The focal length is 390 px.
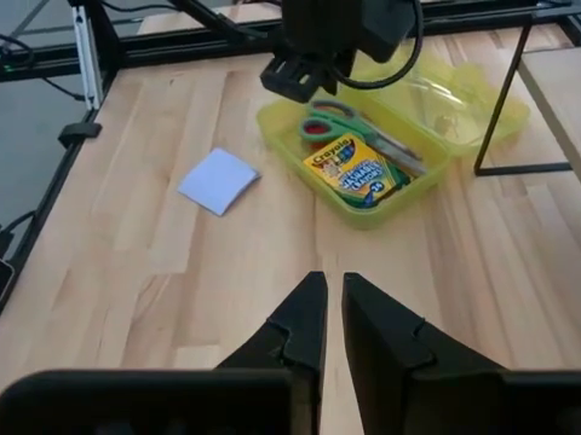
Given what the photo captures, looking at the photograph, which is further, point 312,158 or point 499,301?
point 312,158

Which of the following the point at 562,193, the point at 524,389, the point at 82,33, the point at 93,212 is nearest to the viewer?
the point at 524,389

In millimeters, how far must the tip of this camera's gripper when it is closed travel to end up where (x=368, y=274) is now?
284

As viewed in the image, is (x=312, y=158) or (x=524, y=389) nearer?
(x=524, y=389)

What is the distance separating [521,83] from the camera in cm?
52.3

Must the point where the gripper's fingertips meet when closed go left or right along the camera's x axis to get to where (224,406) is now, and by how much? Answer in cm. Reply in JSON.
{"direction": "left", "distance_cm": 2.2}

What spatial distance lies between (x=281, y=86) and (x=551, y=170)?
1.054ft

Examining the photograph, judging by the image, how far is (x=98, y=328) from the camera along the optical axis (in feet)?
1.283

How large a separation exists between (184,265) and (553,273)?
1.218ft

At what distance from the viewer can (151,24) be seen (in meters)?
0.762

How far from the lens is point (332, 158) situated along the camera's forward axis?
1.450 feet

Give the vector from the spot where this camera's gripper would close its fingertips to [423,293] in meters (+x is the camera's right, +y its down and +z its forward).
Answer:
(0.110, 0.053, 0.255)

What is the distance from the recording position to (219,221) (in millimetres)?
453

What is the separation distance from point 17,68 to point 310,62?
0.646 m

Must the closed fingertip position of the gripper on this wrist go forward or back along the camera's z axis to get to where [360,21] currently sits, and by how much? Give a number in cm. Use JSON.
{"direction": "forward", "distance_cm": 17.0}

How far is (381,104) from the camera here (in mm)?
475

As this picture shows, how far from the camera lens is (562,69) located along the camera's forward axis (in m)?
0.316

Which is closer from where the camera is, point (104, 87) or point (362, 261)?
point (362, 261)

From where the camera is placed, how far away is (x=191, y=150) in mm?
539

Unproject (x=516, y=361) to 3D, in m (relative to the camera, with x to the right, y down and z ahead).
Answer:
(0.191, 0.123, 0.318)

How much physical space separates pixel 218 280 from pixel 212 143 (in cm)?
21.9

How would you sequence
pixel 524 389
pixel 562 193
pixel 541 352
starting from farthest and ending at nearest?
pixel 562 193 > pixel 541 352 > pixel 524 389

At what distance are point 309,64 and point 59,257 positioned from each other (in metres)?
0.352

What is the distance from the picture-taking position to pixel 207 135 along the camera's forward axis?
0.552 metres

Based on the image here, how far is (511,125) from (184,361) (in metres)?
0.455

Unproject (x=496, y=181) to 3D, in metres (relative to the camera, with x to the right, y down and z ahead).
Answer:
(0.235, -0.041, 0.431)

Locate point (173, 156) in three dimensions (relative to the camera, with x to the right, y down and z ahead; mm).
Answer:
(-158, -83, 536)
